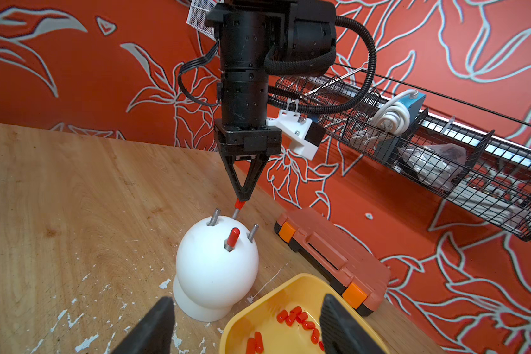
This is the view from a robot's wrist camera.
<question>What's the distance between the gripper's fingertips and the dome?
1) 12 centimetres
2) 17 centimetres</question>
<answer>2</answer>
